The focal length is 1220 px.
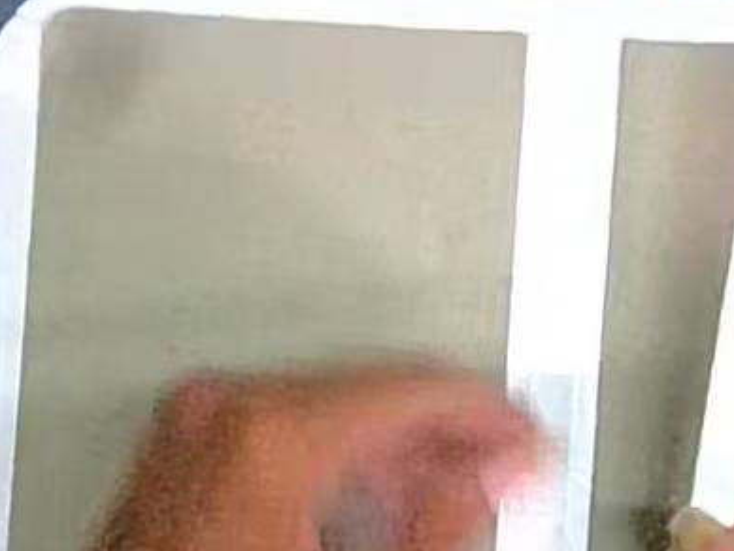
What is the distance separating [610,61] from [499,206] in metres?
0.05

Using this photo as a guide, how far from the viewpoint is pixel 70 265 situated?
1.194ft

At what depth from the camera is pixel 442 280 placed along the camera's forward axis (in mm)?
363

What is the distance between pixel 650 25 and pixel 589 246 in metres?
0.07

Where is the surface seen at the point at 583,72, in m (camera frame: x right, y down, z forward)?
(0.063, -0.059, 0.369)

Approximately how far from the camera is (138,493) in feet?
0.95

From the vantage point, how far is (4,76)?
1.213 feet

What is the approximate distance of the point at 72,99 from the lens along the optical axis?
0.37 meters

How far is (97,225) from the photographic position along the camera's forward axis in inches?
14.40

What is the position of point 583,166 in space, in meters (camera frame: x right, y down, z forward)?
(0.063, -0.031, 0.367)

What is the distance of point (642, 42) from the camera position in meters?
0.37

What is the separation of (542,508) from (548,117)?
0.12 meters

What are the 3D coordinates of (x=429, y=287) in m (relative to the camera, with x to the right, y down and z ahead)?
(0.018, 0.004, 0.362)

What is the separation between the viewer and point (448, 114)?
36.9cm

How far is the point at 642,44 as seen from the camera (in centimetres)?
36.8
